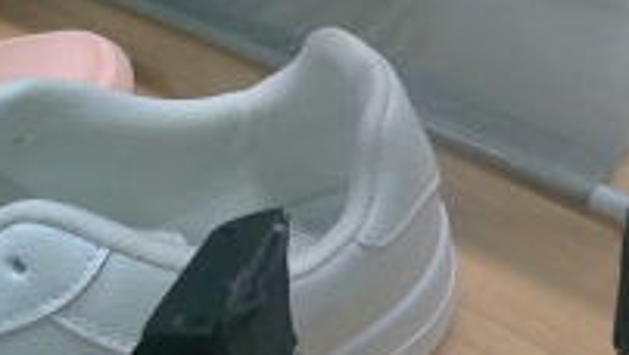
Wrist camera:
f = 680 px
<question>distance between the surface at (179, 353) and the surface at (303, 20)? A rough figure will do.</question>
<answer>323 millimetres.</answer>
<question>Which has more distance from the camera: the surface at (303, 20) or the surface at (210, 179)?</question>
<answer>The surface at (303, 20).</answer>
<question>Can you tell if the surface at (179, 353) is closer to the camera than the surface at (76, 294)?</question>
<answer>Yep.</answer>
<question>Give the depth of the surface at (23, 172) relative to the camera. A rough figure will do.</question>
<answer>196 millimetres.</answer>
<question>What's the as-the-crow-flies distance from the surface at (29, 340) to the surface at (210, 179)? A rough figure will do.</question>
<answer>87 millimetres.</answer>
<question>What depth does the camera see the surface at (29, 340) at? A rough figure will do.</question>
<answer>155 millimetres.</answer>
